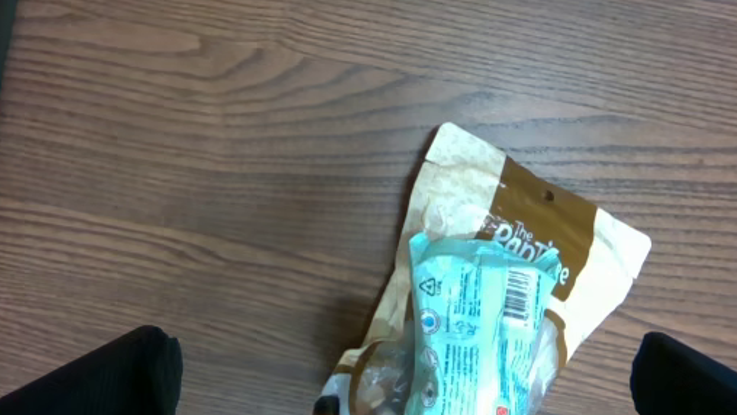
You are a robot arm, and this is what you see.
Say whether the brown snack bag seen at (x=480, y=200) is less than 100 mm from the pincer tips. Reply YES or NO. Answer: NO
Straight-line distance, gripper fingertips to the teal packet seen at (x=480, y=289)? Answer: around 155 mm
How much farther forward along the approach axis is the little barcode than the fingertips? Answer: around 127 mm
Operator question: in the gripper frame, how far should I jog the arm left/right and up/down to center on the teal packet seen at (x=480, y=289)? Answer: right: 43 mm; down: 82 mm
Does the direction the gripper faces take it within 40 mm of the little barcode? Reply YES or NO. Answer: NO
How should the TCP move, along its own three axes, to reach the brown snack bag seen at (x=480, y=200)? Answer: right: 46 mm; down: 49 mm; forward: 162 mm
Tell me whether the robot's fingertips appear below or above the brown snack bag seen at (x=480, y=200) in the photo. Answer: below
